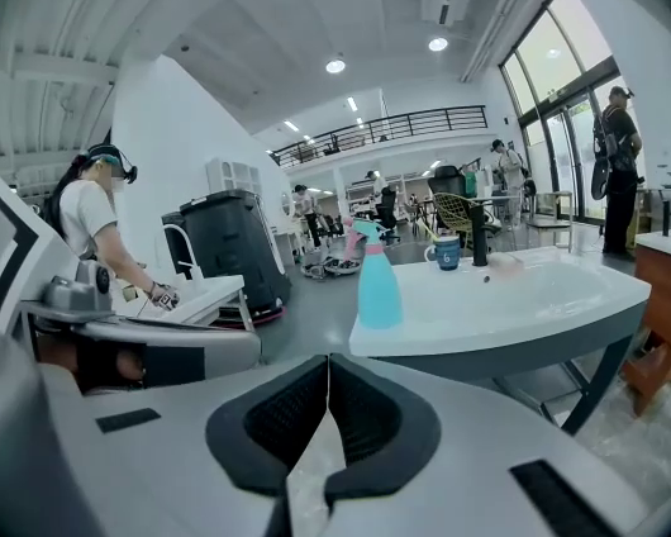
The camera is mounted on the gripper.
- Based on this photo, what's the distance between point column 355, row 141 and point column 233, row 96?
[a] 7.48 metres [b] 3.77 metres
- [b]
- Quick one: depth of point column 363, row 142?
[a] 3.11 metres [b] 1.13 metres [c] 1.88 metres [d] 5.15 metres
- [d]
- How far apart, point to point, are point column 377, row 271 and point column 253, row 284?
[a] 0.58 metres [b] 1.20 metres
- [b]
